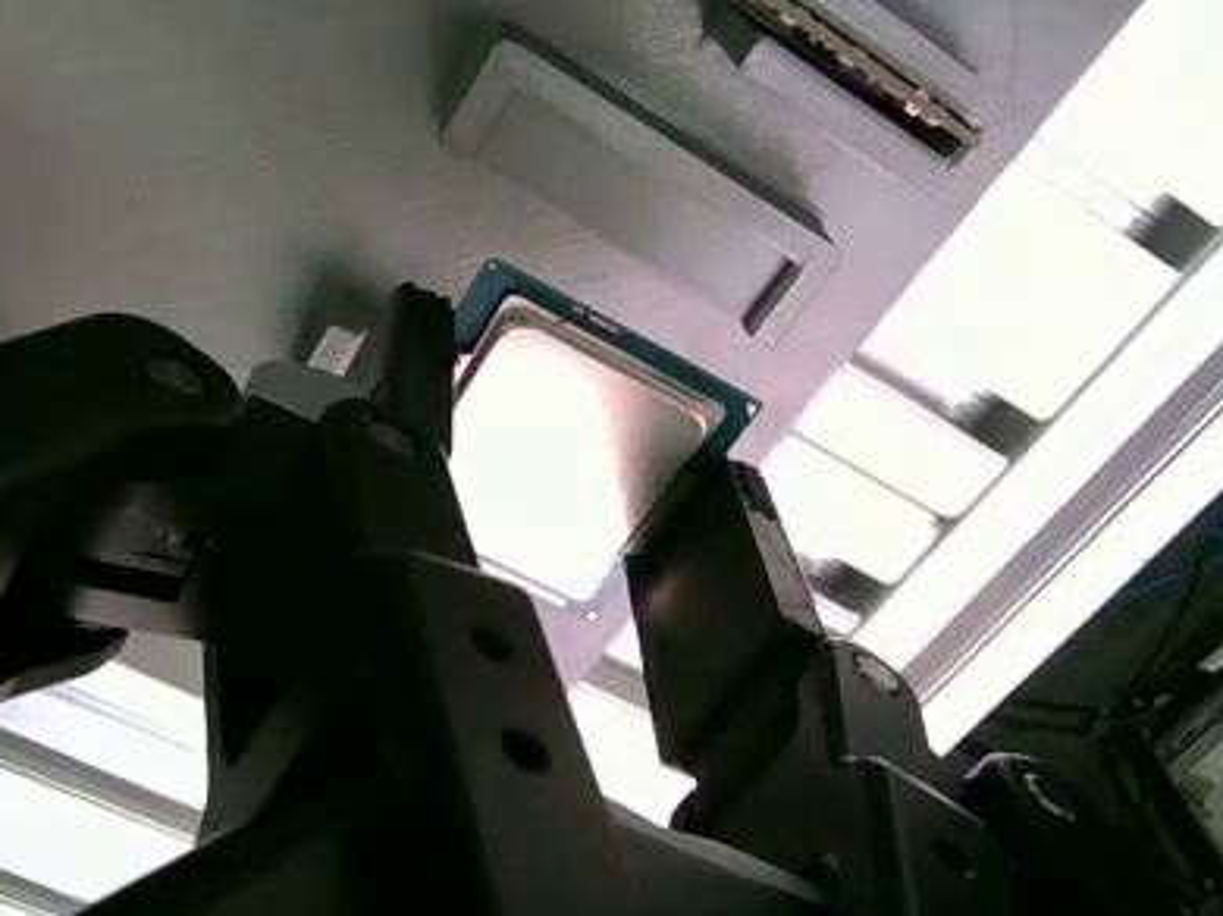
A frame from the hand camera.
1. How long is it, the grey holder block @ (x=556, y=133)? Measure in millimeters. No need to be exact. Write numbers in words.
Fifty-eight millimetres.
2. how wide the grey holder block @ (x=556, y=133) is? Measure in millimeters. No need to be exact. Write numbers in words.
Eighteen millimetres.
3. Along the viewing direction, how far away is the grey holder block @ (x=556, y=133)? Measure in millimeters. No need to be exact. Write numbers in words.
One hundred seventy millimetres.
